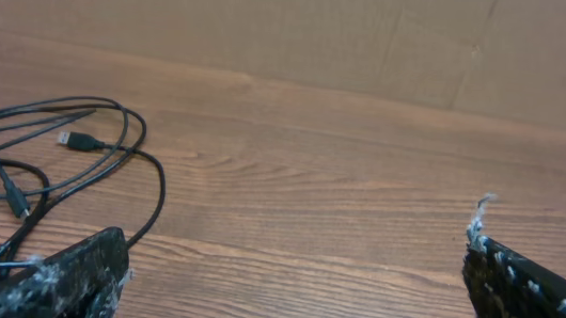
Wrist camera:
axial distance tip to the small connector at pixel (78,141) (inches): 10
the small connector at pixel (78,141) offset from gripper (L/R) (inches; use signs: + is right): -9
